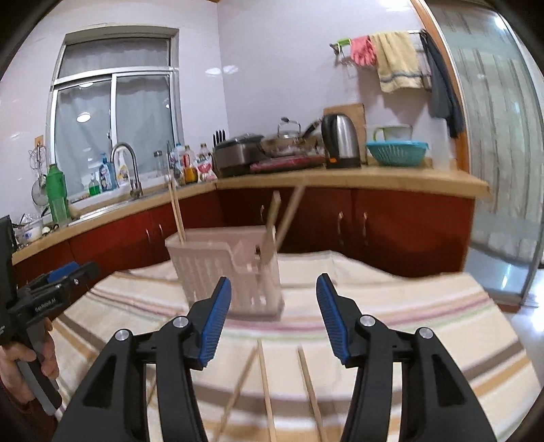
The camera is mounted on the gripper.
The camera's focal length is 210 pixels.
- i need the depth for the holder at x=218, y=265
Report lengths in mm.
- The depth is 293 millimeters.
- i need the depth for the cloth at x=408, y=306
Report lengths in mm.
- The depth is 285 millimeters.
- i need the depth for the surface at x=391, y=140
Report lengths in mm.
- The depth is 736 millimeters.
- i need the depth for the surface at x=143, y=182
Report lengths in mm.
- The depth is 1206 millimeters.
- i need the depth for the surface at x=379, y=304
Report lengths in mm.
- The depth is 312 millimeters.
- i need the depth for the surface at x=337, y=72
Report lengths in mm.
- The depth is 918 millimeters.
